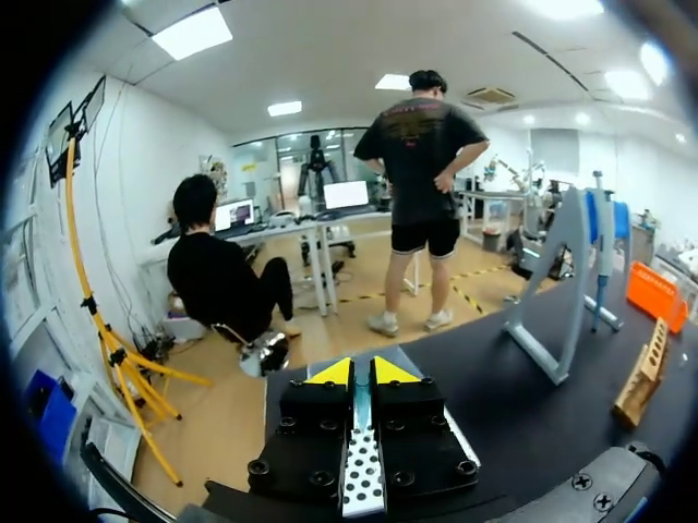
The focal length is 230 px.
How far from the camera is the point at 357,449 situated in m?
0.16

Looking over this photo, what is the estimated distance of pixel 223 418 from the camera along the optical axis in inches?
36.37

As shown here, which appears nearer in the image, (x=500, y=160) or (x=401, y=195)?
(x=401, y=195)

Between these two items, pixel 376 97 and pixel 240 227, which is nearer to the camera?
pixel 240 227

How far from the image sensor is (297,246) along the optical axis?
3.75m

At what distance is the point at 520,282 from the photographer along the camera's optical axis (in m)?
2.00

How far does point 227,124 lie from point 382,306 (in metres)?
4.74

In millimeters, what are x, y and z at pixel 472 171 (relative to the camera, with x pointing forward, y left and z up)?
(4356, -2489, 2242)

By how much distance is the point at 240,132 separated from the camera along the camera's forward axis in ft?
14.06

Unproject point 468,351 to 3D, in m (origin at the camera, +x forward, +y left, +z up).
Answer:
(0.339, -0.179, -0.130)

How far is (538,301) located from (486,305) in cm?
147.5

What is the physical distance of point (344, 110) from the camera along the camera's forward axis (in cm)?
421.1

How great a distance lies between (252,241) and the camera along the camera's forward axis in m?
1.42

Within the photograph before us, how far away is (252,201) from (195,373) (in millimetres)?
1377

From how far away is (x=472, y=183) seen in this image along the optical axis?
14.317ft

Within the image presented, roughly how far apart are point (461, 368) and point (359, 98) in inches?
187.79

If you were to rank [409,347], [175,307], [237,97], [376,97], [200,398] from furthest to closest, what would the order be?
[376,97]
[237,97]
[175,307]
[200,398]
[409,347]

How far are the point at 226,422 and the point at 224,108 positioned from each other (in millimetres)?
4271

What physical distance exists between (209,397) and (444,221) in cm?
169.6

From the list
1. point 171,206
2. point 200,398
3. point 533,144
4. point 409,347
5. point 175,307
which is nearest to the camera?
point 409,347

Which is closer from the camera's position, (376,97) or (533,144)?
(376,97)

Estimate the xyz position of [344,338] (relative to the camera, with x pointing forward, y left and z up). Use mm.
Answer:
(1586, 114, -463)

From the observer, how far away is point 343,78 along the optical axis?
2596 mm
